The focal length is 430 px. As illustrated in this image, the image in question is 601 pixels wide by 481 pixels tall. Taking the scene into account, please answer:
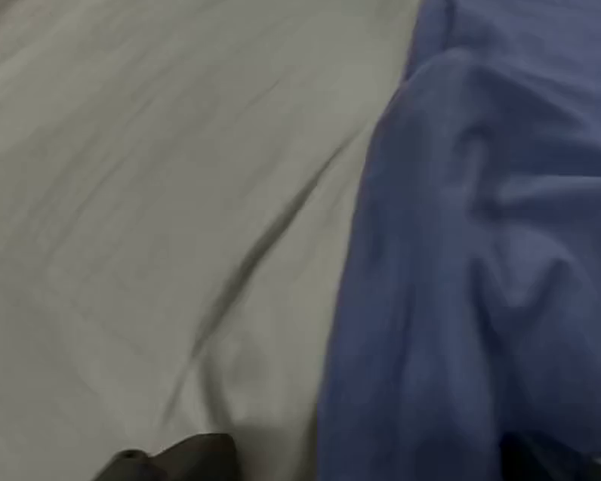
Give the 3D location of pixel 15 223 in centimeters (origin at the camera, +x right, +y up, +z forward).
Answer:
(-10.3, 0.7, 13.5)

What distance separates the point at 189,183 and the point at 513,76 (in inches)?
5.03

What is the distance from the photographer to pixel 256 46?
0.163m

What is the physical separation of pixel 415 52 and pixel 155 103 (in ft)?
0.331

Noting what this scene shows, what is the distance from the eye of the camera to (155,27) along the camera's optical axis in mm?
181

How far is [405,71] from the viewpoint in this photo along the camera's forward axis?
0.487 ft

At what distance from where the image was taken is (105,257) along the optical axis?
12.5 centimetres

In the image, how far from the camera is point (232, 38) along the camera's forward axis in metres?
0.167

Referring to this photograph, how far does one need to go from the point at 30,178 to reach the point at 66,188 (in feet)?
0.070

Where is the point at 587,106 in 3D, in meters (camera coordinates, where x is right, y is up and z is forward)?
(0.116, 0.057, 0.145)

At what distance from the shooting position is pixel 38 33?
0.201 m

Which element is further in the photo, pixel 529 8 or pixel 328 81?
pixel 529 8

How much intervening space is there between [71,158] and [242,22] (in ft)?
0.299

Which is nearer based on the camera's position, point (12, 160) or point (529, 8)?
point (12, 160)

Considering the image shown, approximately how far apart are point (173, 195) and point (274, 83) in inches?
2.18

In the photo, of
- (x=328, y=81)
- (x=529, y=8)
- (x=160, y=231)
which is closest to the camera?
(x=160, y=231)

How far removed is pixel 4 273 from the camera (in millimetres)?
126

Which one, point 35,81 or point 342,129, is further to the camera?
point 35,81

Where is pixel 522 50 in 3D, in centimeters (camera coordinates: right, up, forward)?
(9.2, 8.4, 15.6)

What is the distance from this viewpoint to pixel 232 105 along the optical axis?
147mm

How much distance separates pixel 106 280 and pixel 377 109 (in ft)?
0.337

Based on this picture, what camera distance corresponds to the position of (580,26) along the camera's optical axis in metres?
0.171

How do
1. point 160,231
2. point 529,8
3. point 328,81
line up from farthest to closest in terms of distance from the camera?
point 529,8, point 328,81, point 160,231
